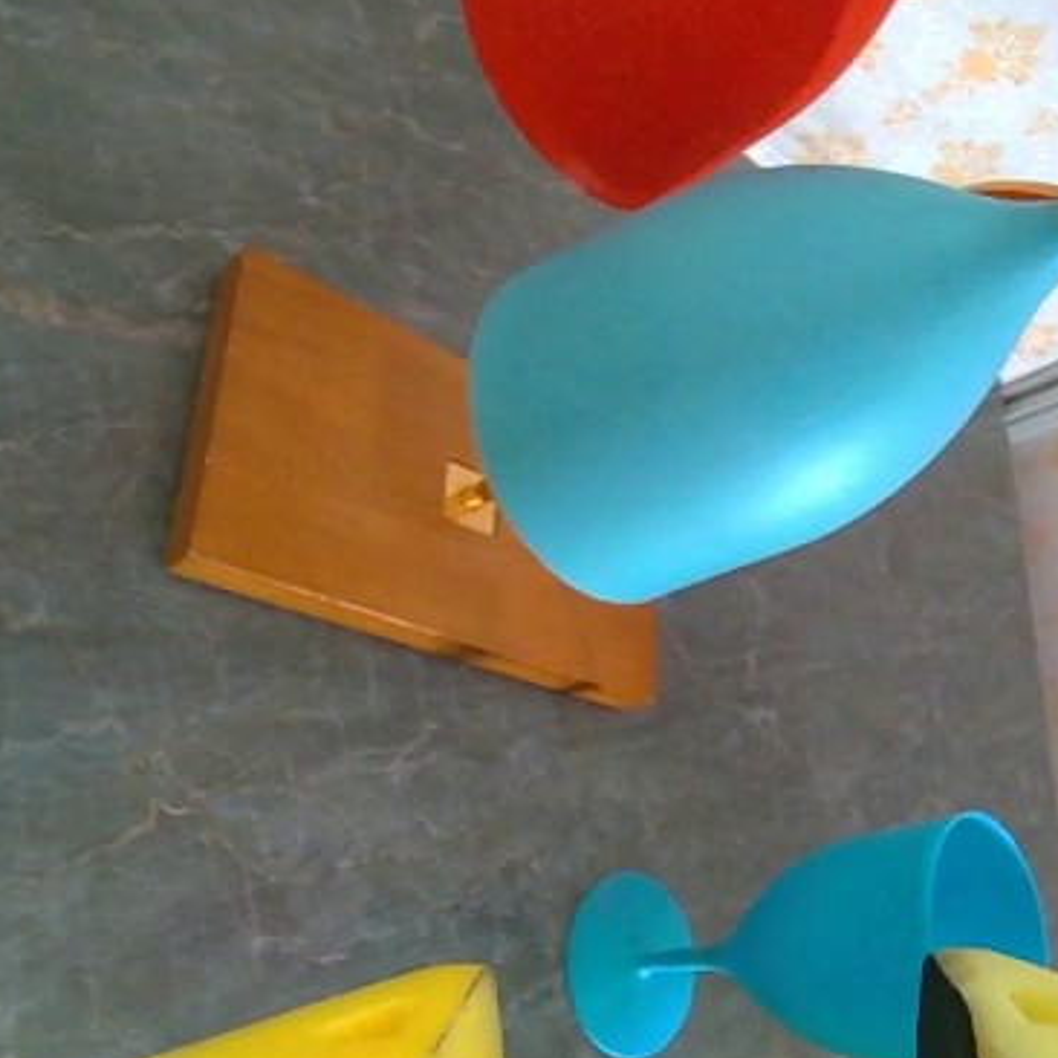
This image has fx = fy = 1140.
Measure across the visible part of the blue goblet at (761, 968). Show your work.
True span ≈ 18.4 cm
Edge pixels: (573, 1000), (1044, 921)
Span in pixels = sqrt((1044 - 573)^2 + (1000 - 921)^2) = 478 px
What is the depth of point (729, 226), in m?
0.214
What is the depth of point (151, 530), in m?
0.366
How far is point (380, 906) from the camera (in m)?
0.394
